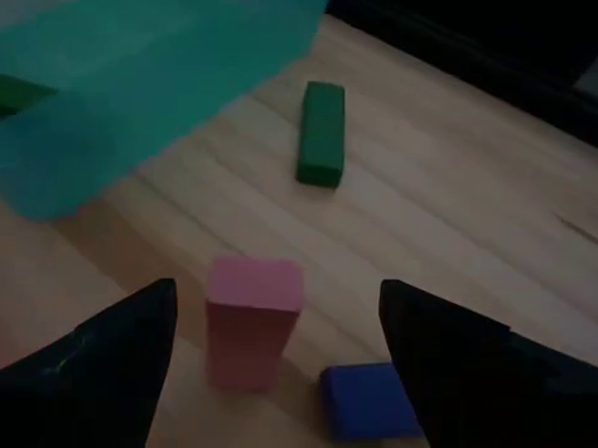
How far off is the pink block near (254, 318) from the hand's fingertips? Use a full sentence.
The distance separating the pink block near (254, 318) from the fingertips is 0.4 inches.
